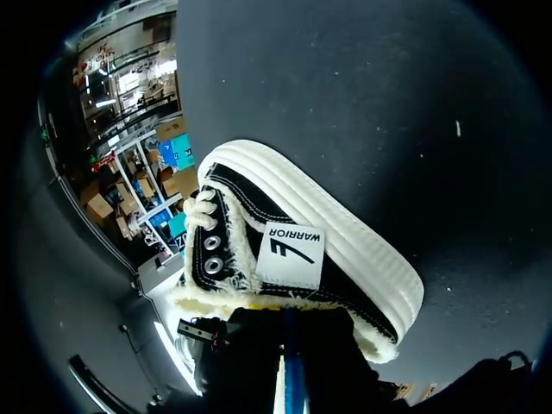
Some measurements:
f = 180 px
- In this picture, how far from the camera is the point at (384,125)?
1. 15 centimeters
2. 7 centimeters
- 2
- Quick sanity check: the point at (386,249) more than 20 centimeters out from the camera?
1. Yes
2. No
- 2
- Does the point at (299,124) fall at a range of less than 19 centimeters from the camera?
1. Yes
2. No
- 1
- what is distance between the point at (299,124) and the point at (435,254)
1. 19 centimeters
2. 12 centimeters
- 2
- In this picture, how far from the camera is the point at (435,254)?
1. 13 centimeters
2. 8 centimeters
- 2
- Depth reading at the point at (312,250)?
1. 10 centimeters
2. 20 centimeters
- 1
